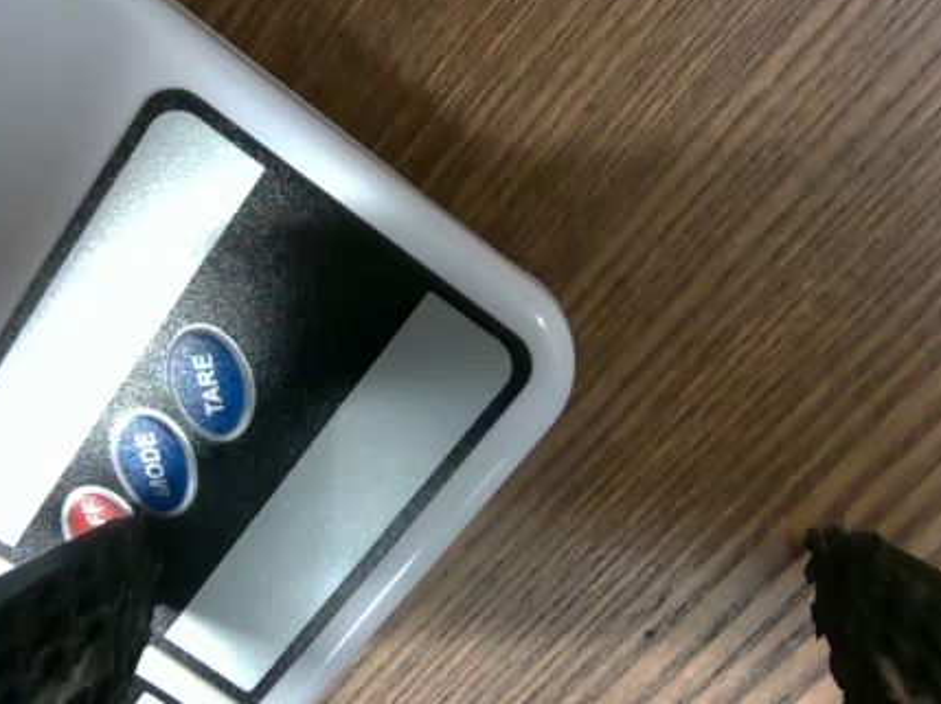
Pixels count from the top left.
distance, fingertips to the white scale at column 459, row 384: 2.6 cm.
